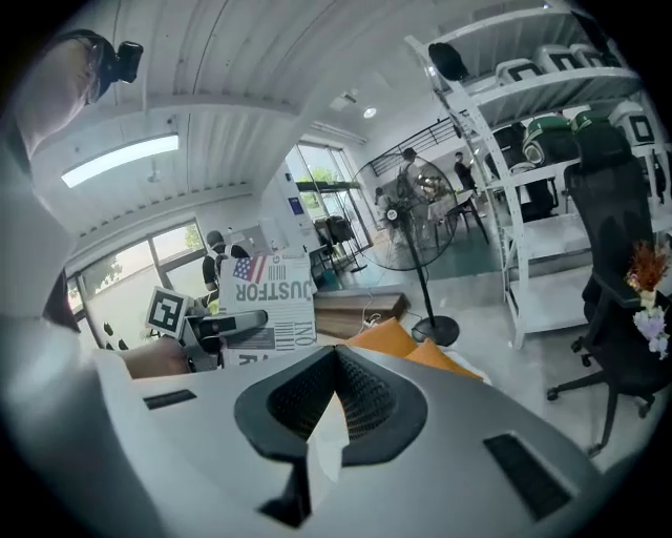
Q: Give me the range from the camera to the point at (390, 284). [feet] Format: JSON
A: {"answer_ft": 6}
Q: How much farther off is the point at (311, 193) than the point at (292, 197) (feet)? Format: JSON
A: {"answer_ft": 3}
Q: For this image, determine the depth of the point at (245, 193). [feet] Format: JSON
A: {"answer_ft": 9}
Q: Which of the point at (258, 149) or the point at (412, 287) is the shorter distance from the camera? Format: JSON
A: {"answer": "point at (412, 287)"}
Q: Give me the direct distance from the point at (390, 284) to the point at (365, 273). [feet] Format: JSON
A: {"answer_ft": 3}
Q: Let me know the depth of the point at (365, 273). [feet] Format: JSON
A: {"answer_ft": 9}
